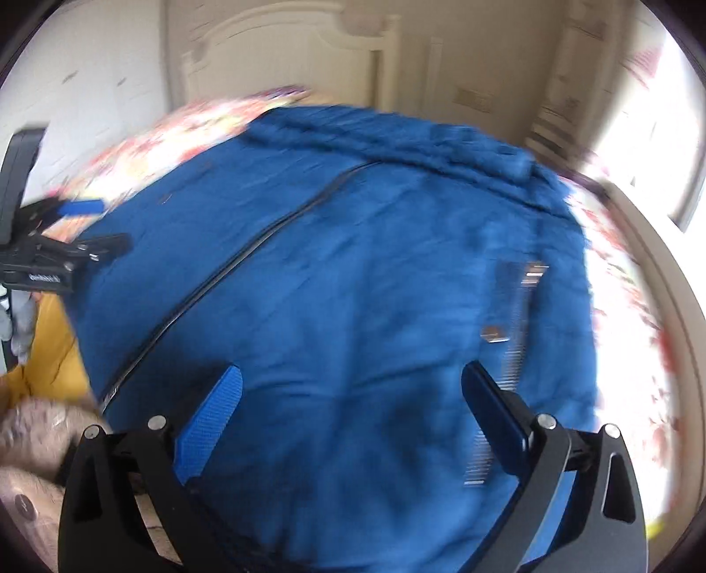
distance the spot at (257, 145) to the spot at (208, 322) (inches) = 12.2
nearer of the spot at (169, 393) and the spot at (257, 145) = spot at (169, 393)
the spot at (152, 221) camera distance (inches) = 8.2
closer: the spot at (208, 322) or the spot at (475, 74) = spot at (208, 322)
